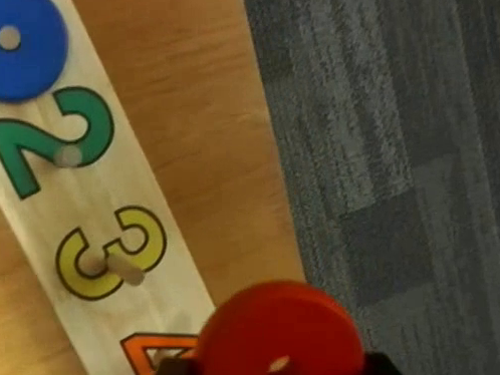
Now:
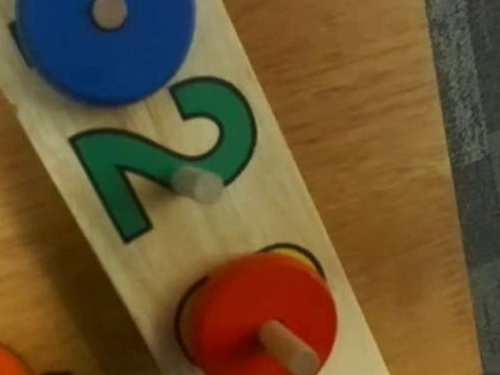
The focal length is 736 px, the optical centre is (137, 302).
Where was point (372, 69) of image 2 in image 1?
[209, 43]
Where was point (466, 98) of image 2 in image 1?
[390, 136]
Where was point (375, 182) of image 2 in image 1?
[215, 124]
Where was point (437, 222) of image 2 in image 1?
[262, 155]
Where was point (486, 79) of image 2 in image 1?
[407, 119]
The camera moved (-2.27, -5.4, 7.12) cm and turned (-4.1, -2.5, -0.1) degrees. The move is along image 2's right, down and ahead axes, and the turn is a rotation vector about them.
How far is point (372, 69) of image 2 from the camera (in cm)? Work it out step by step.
Same point in image 1: (209, 43)
Lens distortion: small
Corrected for the turn = (209, 43) rotated by (4.1, 2.5, 0.1) degrees = (245, -19)
Disparity in x = 245 - 372 = -127 px
Pixels from centre = 245 - 137 = 108 px
Depth = (focal length * move right - pixels from centre * move ahead) / disparity = (736 * (-2.27) - 108 * 7.12) / (-127) = (-1670.72 - 768.96) / (-127) = -2439.68 / (-127) = 19.2 cm
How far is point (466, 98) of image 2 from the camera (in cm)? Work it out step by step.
Same point in image 1: (390, 136)
Lens distortion: small
Corrected for the turn = (390, 136) rotated by (4.1, 2.5, 0.1) degrees = (432, 77)
Disparity in x = 432 - 466 = -34 px
Pixels from centre = 432 - 137 = 295 px
Depth = (focal length * move right - pixels from centre * move ahead) / disparity = (736 * (-2.27) - 295 * 7.12) / (-34) = (-1670.72 - 2100.4) / (-34) = -3771.12 / (-34) = 110.9 cm
